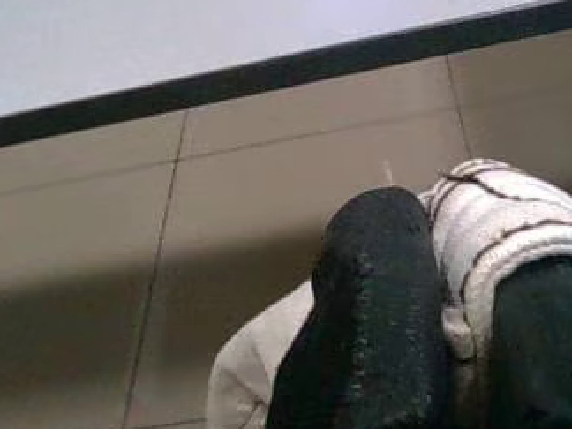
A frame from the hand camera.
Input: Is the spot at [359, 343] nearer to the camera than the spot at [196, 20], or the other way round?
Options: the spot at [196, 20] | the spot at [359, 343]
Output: the spot at [359, 343]
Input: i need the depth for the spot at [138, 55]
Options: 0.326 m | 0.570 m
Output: 0.326 m
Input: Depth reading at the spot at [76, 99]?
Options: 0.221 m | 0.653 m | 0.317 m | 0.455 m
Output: 0.317 m
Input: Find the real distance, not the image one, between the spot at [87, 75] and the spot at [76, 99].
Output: 0.017 m
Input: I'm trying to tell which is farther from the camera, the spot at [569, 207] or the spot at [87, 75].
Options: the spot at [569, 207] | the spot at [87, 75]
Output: the spot at [87, 75]
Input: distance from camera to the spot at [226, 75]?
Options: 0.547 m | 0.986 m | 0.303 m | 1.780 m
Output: 0.303 m
